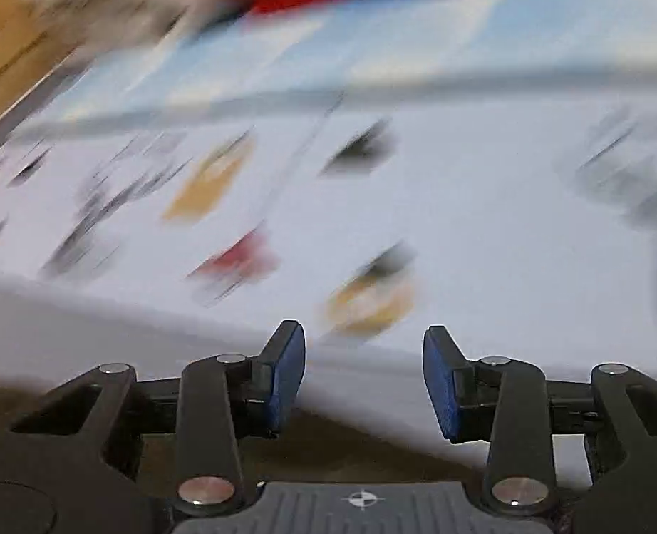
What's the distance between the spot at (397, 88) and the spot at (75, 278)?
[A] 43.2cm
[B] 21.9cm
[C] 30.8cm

A

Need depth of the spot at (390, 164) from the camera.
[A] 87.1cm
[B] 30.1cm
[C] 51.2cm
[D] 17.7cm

C

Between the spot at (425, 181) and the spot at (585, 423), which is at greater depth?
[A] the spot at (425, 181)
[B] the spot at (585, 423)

A

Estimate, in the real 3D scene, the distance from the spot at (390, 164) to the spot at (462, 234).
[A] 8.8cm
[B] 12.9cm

B

